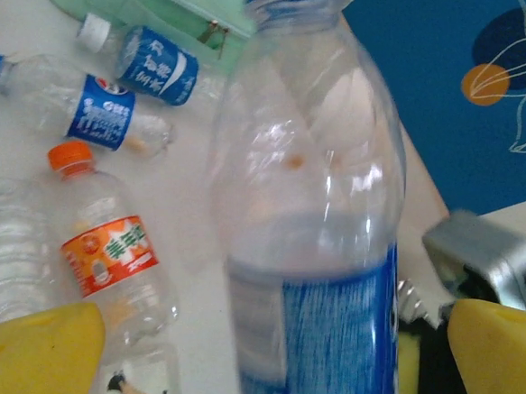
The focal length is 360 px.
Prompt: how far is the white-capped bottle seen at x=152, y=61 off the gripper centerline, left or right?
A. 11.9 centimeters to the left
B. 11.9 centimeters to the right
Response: A

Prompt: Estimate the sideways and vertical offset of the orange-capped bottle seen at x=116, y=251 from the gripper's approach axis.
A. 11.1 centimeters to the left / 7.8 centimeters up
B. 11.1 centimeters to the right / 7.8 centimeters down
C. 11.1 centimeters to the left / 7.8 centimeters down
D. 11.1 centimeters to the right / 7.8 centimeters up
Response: C

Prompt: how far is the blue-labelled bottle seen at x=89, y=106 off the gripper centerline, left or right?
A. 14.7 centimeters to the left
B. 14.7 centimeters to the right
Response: A

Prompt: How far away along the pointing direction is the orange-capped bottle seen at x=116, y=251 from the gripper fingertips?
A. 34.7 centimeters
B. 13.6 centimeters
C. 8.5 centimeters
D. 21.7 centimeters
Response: B

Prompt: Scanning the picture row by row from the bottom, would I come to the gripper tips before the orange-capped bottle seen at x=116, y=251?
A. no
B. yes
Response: B

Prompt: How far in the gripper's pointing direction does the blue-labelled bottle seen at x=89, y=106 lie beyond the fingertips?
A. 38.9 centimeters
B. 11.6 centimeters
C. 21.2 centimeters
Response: C

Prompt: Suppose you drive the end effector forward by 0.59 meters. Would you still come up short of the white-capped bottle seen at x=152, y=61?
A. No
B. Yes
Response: A

